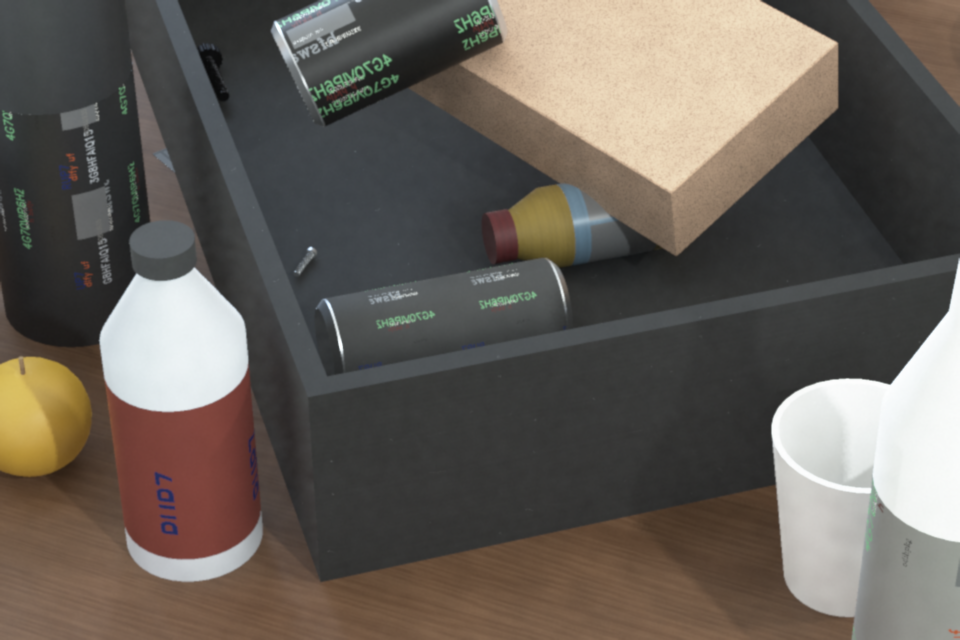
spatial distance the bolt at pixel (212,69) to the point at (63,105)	30 centimetres
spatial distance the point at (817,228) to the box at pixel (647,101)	15 centimetres
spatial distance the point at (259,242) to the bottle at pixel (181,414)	13 centimetres
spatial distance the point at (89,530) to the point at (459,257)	30 centimetres
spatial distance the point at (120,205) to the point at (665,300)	31 centimetres
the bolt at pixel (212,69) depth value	152 centimetres
